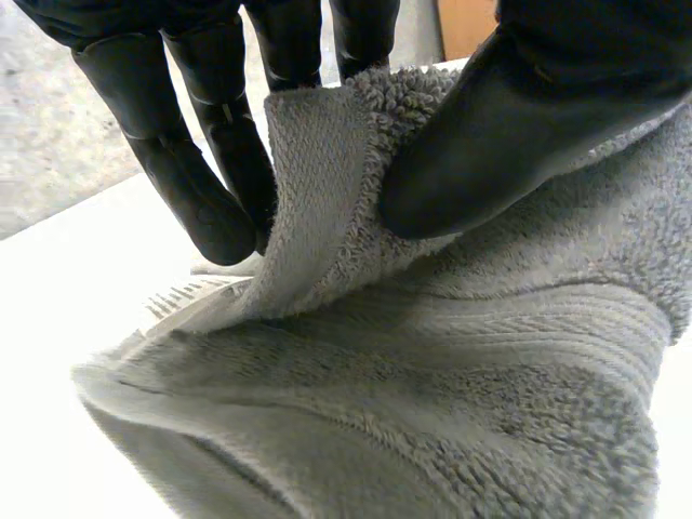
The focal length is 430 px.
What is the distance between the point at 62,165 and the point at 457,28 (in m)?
1.106

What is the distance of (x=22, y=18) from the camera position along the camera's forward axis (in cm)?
50.9

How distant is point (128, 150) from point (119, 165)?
0.026 meters

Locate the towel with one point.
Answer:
(325,207)

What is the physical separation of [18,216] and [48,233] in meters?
0.086

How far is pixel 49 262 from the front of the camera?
0.382 m

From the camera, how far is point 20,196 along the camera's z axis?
20.74 inches

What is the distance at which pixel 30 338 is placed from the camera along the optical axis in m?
0.259

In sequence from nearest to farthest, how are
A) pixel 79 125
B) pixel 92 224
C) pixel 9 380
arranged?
pixel 9 380 → pixel 92 224 → pixel 79 125

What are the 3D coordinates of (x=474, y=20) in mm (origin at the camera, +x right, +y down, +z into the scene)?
(357, -684, 1183)

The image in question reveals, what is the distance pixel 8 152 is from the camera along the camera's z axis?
513 millimetres

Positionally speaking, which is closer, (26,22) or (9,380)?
(9,380)

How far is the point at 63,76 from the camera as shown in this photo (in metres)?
0.547

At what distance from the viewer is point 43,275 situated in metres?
0.357

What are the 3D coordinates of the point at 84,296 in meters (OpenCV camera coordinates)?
(-0.182, 0.023, 0.292)

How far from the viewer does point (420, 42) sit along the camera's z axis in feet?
3.860

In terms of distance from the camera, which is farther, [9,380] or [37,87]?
[37,87]

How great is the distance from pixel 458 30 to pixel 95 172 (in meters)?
1.072
